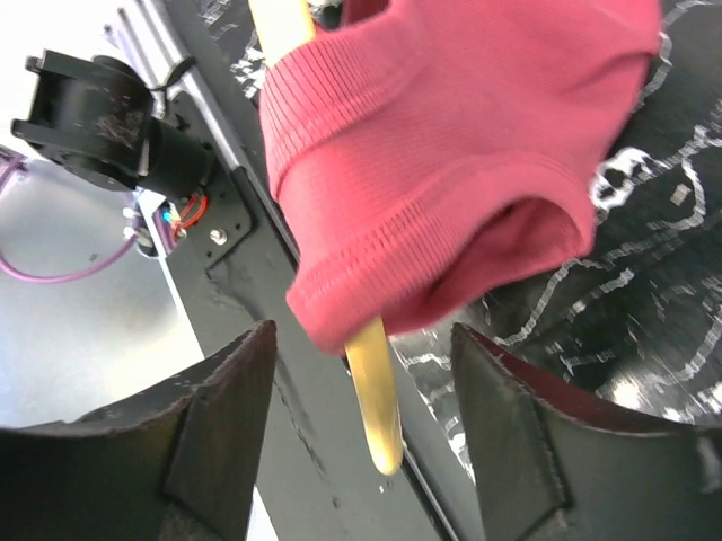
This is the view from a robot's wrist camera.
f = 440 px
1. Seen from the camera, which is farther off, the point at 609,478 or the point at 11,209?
point at 11,209
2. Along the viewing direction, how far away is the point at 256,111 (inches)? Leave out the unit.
16.6
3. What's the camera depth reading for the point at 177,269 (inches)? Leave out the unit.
16.9
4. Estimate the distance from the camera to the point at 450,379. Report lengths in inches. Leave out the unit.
11.7
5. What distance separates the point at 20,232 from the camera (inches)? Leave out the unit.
23.1
